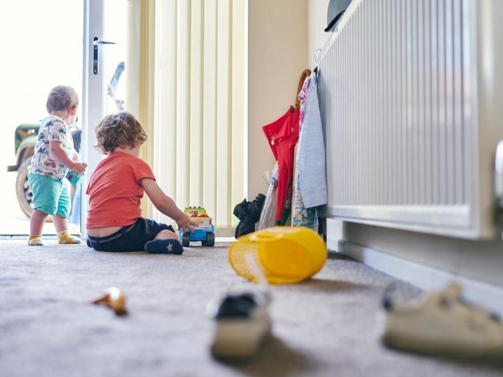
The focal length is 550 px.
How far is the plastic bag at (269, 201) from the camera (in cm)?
284.0
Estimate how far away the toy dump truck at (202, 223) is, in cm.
277.3
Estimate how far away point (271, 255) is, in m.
1.453
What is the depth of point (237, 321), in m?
0.758
